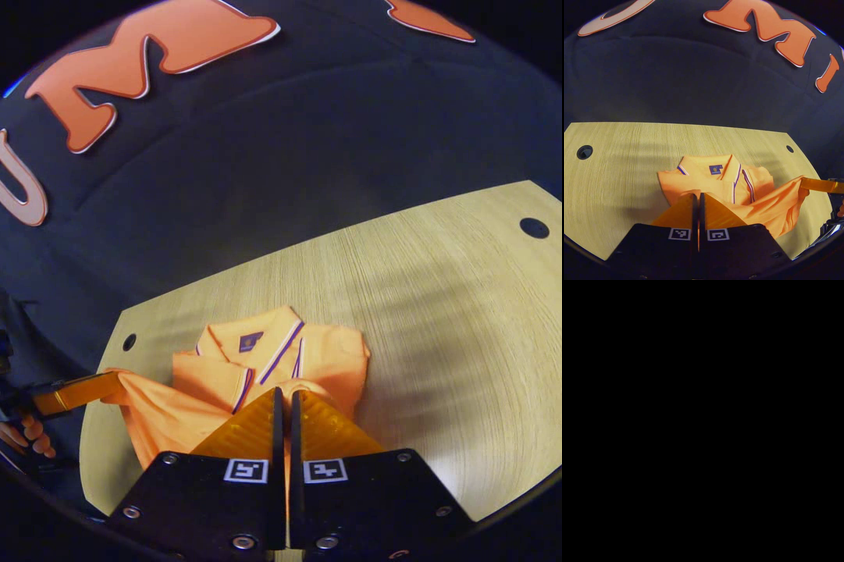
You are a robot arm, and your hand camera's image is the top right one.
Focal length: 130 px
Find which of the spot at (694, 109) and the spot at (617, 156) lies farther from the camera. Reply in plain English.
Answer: The spot at (694, 109), I'd say.
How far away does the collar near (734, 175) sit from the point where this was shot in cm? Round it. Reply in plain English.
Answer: The collar near (734, 175) sits about 33 centimetres away.
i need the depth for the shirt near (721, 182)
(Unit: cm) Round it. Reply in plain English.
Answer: 30 centimetres, roughly.
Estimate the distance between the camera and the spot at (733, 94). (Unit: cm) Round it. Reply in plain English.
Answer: About 39 centimetres.
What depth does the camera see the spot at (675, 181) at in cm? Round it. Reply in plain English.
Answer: Roughly 27 centimetres from the viewpoint.
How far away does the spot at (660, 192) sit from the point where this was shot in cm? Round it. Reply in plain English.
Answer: Close to 25 centimetres.
